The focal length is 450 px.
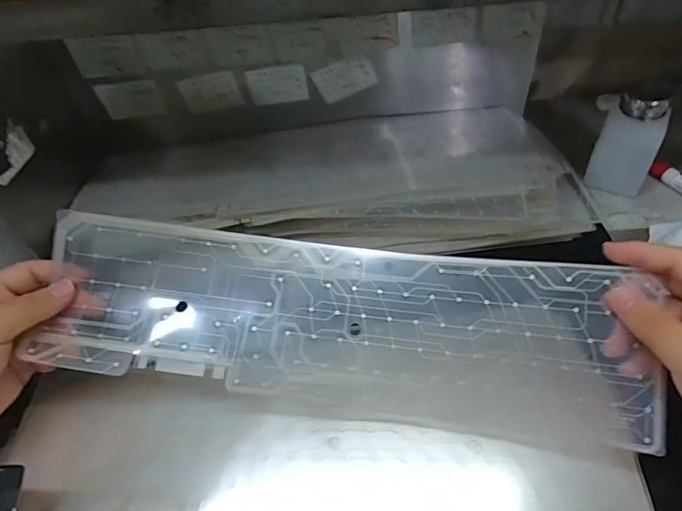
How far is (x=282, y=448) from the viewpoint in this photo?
0.316m

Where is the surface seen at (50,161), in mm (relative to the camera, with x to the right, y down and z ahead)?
(-266, -87, 434)

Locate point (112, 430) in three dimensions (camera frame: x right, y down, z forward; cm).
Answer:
(-16.4, 12.6, 33.7)

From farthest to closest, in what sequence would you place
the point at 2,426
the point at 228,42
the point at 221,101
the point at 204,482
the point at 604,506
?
the point at 221,101 → the point at 228,42 → the point at 2,426 → the point at 204,482 → the point at 604,506

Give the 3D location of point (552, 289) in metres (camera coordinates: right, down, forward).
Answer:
(0.140, 0.022, 0.290)

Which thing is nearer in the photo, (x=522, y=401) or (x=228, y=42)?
(x=522, y=401)

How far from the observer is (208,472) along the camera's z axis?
310 mm

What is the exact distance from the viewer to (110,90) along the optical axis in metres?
0.476

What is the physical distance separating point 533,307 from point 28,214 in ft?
1.344

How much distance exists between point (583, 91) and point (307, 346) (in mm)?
546

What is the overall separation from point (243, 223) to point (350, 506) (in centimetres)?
24.5

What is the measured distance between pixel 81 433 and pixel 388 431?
0.223m

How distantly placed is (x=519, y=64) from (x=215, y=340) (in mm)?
396

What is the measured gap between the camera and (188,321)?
0.330 m

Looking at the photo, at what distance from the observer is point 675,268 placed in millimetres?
251

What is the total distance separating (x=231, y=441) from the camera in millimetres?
322

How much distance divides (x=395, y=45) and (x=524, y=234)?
22.3cm

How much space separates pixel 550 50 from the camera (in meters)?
0.567

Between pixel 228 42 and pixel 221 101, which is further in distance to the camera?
pixel 221 101

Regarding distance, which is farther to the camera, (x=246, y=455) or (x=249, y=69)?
(x=249, y=69)

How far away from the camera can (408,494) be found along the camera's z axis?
28.6cm

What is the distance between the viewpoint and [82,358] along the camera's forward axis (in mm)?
319

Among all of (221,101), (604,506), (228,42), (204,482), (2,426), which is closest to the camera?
(604,506)
